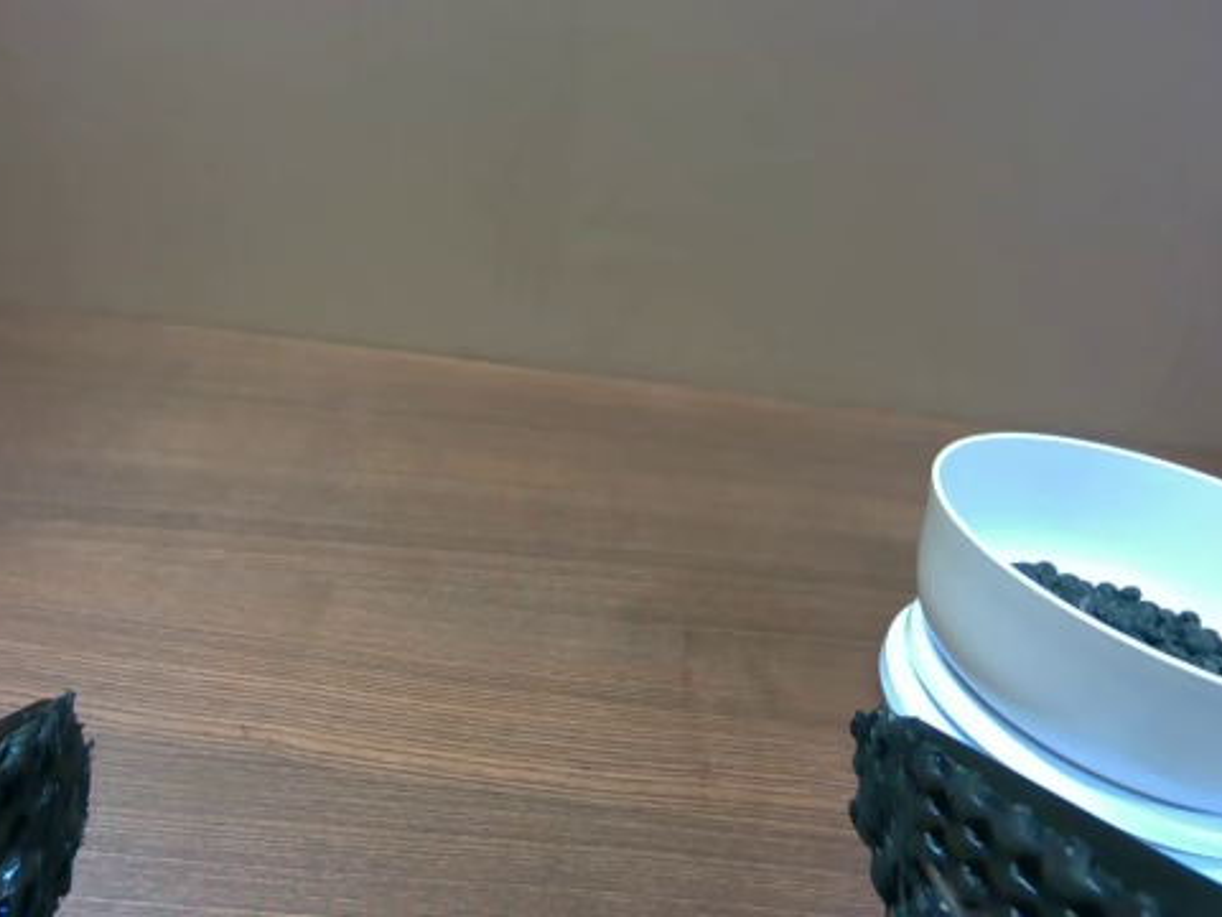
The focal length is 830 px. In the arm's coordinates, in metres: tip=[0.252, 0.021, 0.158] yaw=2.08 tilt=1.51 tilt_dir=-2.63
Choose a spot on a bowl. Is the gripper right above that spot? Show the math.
Bowl: pixel (1090, 508)
Spot straight below the gripper: below the image
Offset right in the image ≈ 0.272 m
Offset up in the image ≈ 0.237 m
Image right, in the arm's axes = (cos(yaw), sin(yaw)) = (cos(2.08), sin(2.08)) = (-0.487, 0.873)
Image up, in the arm's axes = (-sin(yaw), cos(yaw)) = (-0.873, -0.487)
Move = offset right × image right + offset up × image up = 0.272 × (-0.487, 0.873) + 0.237 × (-0.873, -0.487) = (-0.339, 0.122) m
Target = tip + move = (0.252, 0.021) + (-0.339, 0.122) = (-0.087, 0.143) m
Length of the move = √((-0.339)² + 0.122²) = 0.360 m
Lined up (within 0.02 m)? 0.360 ≥ 0.02, so no
